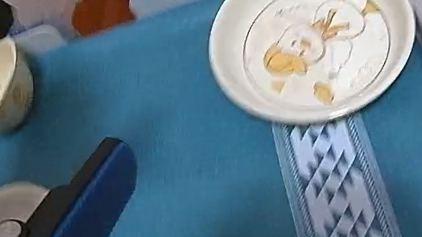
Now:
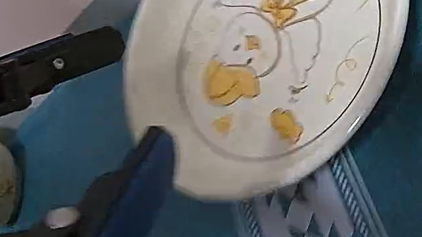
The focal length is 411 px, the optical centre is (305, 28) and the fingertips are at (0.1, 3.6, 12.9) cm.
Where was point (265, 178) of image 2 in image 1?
[302, 116]
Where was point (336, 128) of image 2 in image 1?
[353, 100]
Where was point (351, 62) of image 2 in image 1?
[367, 69]
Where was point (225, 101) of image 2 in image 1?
[281, 72]
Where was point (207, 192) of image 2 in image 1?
[261, 112]
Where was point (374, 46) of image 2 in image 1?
[382, 64]
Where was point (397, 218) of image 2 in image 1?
[382, 153]
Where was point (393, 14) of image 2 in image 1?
[403, 49]
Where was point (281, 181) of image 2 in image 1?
[311, 119]
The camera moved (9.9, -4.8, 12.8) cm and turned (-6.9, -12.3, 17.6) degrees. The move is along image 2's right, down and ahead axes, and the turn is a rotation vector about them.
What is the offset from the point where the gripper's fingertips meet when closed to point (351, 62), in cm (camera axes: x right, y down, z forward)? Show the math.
Match in image 1: (367, 69)
Lens distortion: small
Corrected for the turn = (367, 69) rotated by (6.9, 12.3, -17.6) degrees = (463, -15)
Disparity in x = 463 − 351 = 112 px
Pixels from centre = 463 − 305 = 158 px
Depth = (focal length × move right − pixels from centre × move ahead) / disparity = (411 × 9.9 − 158 × 12.8) / 112 = (4068.9 − 2022.4) / 112 = 2046.5 / 112 = 18.3 cm
Right of the camera = (x − centre x) × depth / focal length = (351 − 305) × 18.3 / 411 = 2.0 cm
Down from the camera = (y − centre y) × depth / focal length = (62 − 28) × 18.3 / 411 = 1.5 cm
From the fingertips = (right, down, depth) − fingertips = (2.0, 1.5, 18.3) − (0.1, 3.6, 12.9) = (1.9, -2.1, 5.4) cm
Between the fingers? no
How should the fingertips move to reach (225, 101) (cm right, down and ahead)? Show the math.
Match in image 1: (281, 72)
Lens distortion: small
Corrected for the turn = (281, 72) rotated by (6.9, 12.3, -17.6) degrees = (375, 15)
Disparity in x = 375 − 225 = 150 px
Pixels from centre = 375 − 305 = 70 px
Depth = (focal length × move right − pixels from centre × move ahead) / disparity = (411 × 9.9 − 70 × 12.8) / 150 = (4068.9 − 896) / 150 = 3172.9 / 150 = 21.2 cm
Right of the camera ≈ -4.2 cm
Down from the camera ≈ 3.9 cm
From the fingertips = (right, down, depth) − fingertips = (-4.2, 3.9, 21.2) − (0.1, 3.6, 12.9) = (-4.3, 0.3, 8.3) cm
Between the fingers? no
